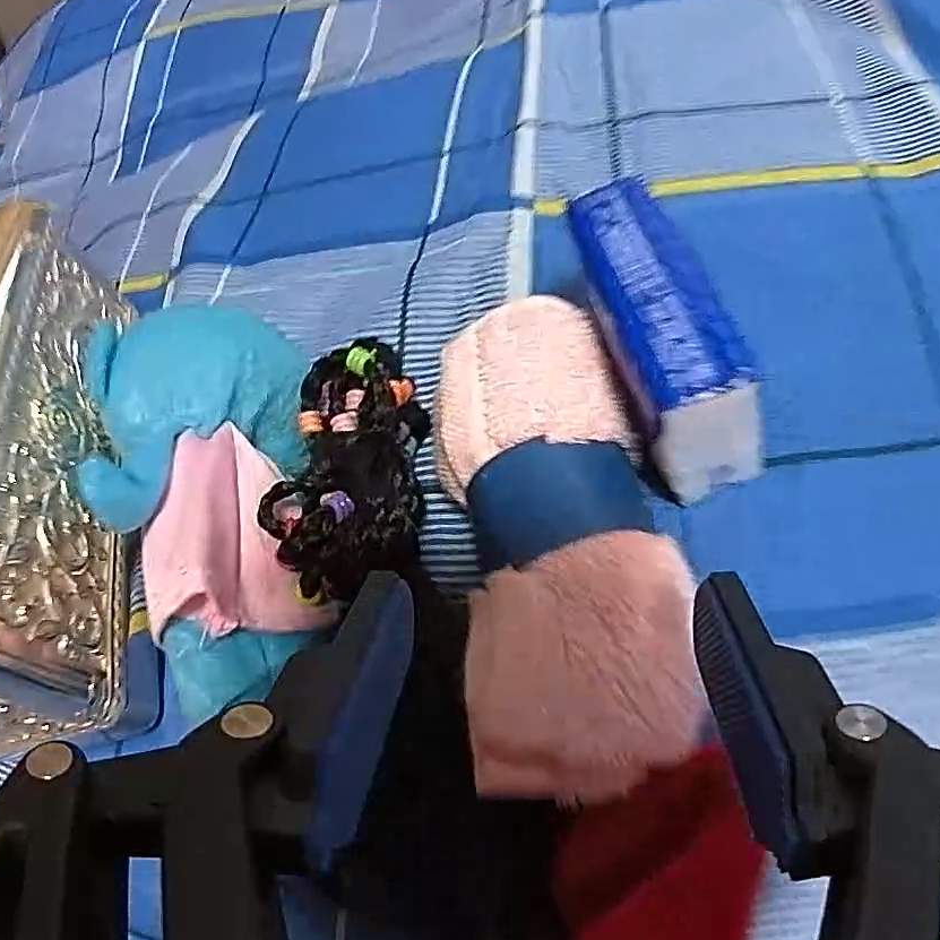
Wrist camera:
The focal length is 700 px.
Question: How long is the blue-and-white box near [658, 313]?
1) 0.188 m
2) 0.277 m
3) 0.087 m
4) 0.128 m
Answer: 3

Question: Which is nearest the camera out of the red plush near [658, 889] and the blue-and-white box near [658, 313]?
1) the blue-and-white box
2) the red plush
Answer: 2

Question: 0.07 m: is the blue-and-white box near [658, 313] wider than that?
1) No
2) Yes
Answer: 1

Question: camera to the teal plush near [192, 381] distance pls
1) 0.046 m
2) 0.176 m
3) 0.024 m
4) 0.090 m
Answer: 2

